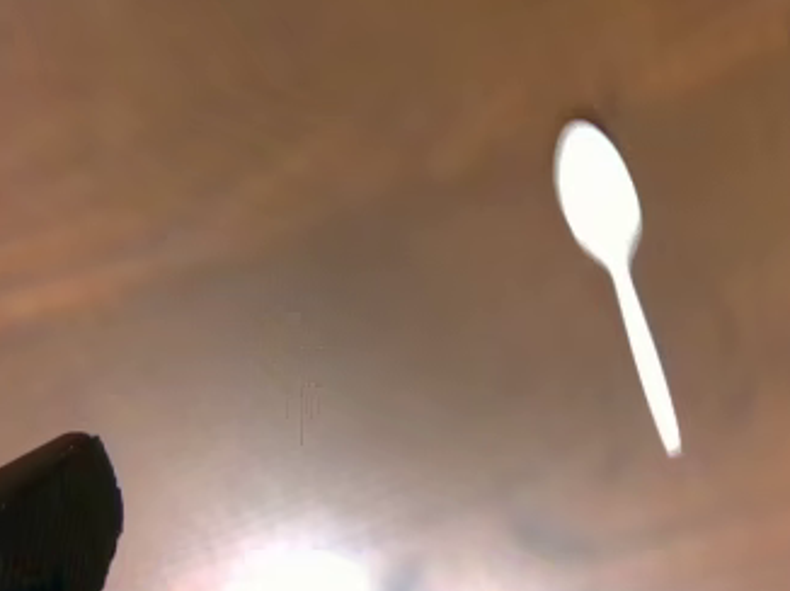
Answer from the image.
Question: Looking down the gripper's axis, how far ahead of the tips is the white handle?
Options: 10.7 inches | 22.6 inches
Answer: 10.7 inches

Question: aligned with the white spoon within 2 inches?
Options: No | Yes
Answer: No

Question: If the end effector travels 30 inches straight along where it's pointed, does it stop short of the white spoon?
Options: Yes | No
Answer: No

